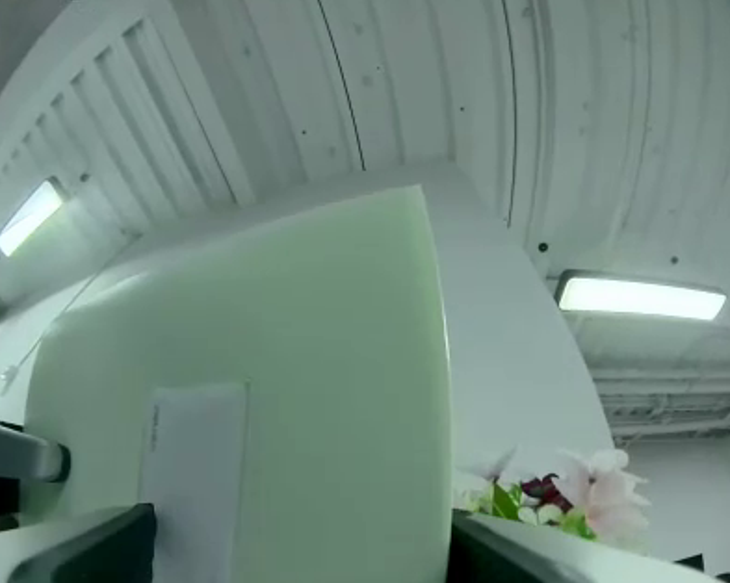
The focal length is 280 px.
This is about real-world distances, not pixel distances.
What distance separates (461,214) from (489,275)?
33.0cm

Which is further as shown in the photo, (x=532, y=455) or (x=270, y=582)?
(x=532, y=455)

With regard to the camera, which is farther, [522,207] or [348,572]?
[522,207]

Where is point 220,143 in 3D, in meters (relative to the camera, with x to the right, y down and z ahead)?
(-0.597, -0.691, 1.127)

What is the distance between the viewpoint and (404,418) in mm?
84

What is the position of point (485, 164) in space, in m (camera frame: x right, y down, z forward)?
(0.625, -0.660, 1.455)

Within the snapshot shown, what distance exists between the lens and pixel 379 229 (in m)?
0.11

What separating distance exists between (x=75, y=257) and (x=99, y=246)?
33.0 cm

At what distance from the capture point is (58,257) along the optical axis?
148.9cm

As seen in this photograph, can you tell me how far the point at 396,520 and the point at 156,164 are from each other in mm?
1857

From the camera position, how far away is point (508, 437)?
32.2 cm

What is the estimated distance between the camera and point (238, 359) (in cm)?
9.3

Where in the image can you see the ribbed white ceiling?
(444, 38)

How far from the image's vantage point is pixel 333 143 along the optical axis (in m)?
1.37

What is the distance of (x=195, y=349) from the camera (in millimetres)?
93

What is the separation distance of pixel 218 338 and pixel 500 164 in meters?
1.70

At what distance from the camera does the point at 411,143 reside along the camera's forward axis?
139.1cm

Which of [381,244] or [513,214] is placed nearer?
[381,244]
